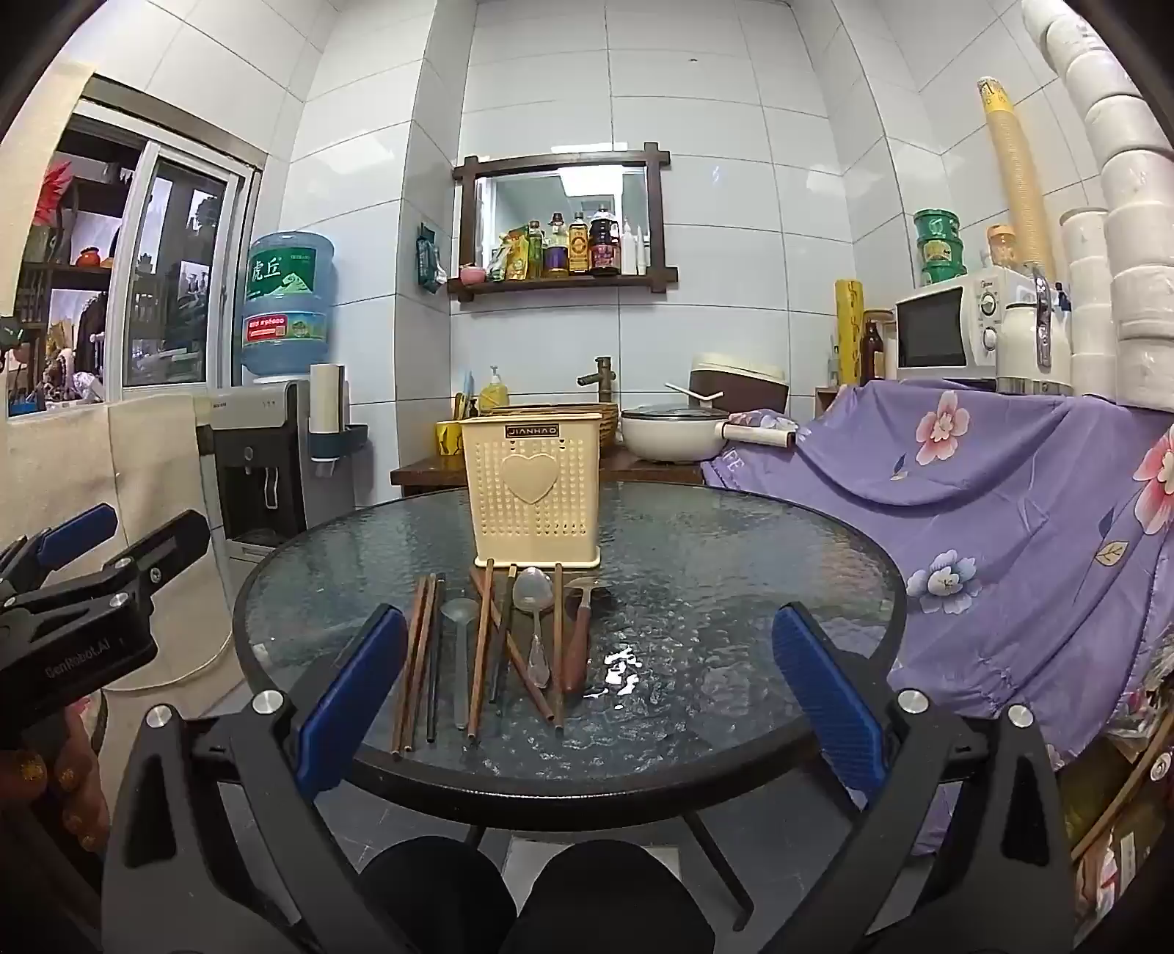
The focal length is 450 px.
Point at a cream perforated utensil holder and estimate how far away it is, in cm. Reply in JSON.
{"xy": [536, 492], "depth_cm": 44.9}
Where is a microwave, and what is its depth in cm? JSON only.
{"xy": [946, 326], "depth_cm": 78.3}
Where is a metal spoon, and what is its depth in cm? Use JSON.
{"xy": [536, 595], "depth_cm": 37.1}
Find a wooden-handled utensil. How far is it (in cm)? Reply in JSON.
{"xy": [580, 639], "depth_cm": 29.7}
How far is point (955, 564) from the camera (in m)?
0.53
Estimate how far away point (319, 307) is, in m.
1.00
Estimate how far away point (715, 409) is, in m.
1.16
